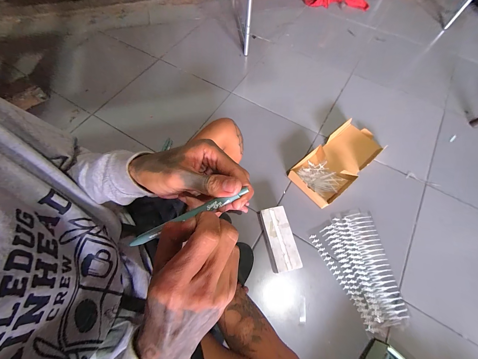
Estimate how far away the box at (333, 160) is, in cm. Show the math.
Edge pixels: (305, 194), (369, 130)
True size across the view ≈ 31.9 cm
Apparent size = √((369 − 305)² + (194 − 130)²) = 91 px
Focal length ≈ 200 px
Depth = focal length × true size ÷ apparent size = 200 × 31.9 ÷ 91 = 70.1 cm
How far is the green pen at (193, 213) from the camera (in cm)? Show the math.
Edge pixels: (129, 244), (248, 188)
True size across the view ≈ 13.6 cm
Apparent size = √((248 − 129)² + (244 − 188)²) = 132 px
Depth = focal length × true size ÷ apparent size = 200 × 13.6 ÷ 132 = 20.6 cm
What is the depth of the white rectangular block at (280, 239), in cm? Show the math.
Edge pixels: (271, 207), (288, 271)
True size across the view ≈ 19.8 cm
Apparent size = √((288 − 271)² + (271 − 207)²) = 66 px
Depth = focal length × true size ÷ apparent size = 200 × 19.8 ÷ 66 = 60.0 cm
